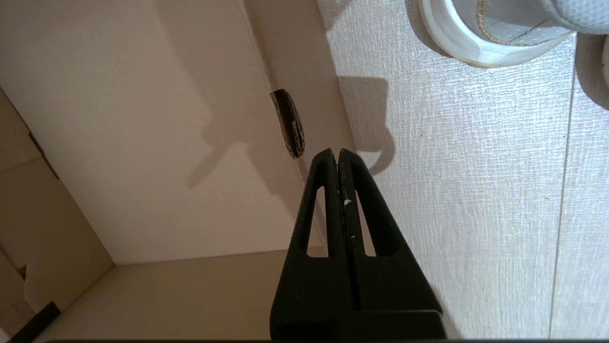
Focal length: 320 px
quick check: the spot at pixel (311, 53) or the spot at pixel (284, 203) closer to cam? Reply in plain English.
The closer one is the spot at pixel (311, 53).

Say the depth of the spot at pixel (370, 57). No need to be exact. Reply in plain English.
Approximately 222mm.

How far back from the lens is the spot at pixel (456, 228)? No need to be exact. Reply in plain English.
It's roughly 265mm from the lens.

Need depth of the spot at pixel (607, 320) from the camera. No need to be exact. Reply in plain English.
Looks like 268mm.

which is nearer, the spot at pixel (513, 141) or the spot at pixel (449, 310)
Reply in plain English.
It looks like the spot at pixel (513, 141) is nearer.

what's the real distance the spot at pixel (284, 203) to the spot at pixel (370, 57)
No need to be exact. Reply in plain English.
Roughly 141mm.

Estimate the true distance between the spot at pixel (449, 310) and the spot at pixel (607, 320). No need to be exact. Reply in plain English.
~125mm

